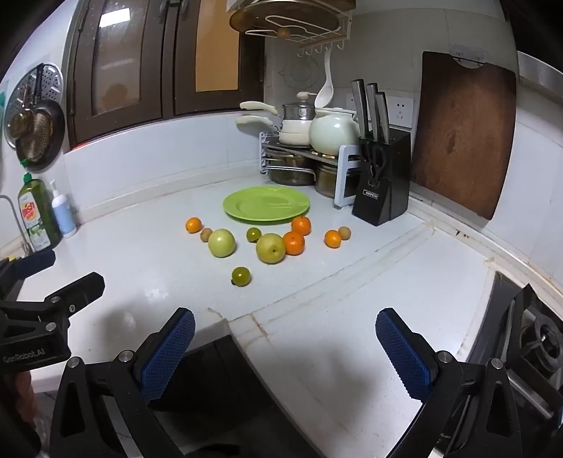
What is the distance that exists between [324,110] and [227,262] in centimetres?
43.5

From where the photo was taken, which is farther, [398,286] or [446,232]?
[446,232]

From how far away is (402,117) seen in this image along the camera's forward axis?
20.01 inches

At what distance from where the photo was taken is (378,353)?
21.7 cm

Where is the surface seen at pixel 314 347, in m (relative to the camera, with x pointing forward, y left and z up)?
(0.232, -0.039, -0.140)

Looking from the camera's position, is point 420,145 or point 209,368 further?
point 420,145

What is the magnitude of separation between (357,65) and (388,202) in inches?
19.34

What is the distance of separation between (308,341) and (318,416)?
96 millimetres

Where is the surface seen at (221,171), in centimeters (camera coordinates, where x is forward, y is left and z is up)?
(76.3, 21.8, 21.1)

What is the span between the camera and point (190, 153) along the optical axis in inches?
26.94

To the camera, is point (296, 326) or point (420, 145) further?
point (420, 145)

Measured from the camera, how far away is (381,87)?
1.726 ft

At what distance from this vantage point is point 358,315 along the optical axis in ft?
0.894

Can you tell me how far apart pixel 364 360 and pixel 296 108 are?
698mm

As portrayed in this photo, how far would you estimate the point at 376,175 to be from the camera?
0.456m

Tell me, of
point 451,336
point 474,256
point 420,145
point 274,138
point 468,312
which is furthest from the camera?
point 274,138

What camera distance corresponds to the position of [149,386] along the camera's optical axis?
0.176ft

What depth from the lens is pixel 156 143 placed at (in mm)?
600

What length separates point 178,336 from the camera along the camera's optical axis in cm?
8.3

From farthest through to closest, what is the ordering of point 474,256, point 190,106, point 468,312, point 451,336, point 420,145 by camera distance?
1. point 190,106
2. point 420,145
3. point 474,256
4. point 468,312
5. point 451,336

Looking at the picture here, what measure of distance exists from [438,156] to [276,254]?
0.477 m

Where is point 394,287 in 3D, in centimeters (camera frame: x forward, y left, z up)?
(31.6, -18.4, -9.4)

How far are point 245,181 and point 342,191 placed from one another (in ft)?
1.226
